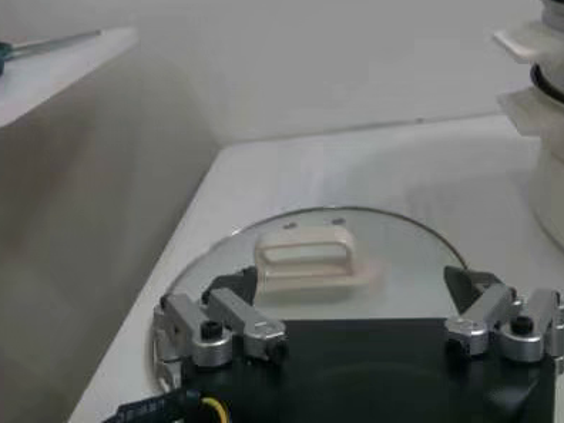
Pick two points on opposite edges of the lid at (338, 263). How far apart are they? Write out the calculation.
Physical size: about 27.1 cm
Edge pixels: (191, 266), (463, 261)
Size in the image = sqrt((463 - 191)^2 + (266 - 261)^2) = 272 px
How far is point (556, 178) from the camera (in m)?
0.402
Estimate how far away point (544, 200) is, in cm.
43.3
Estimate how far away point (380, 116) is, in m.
0.736
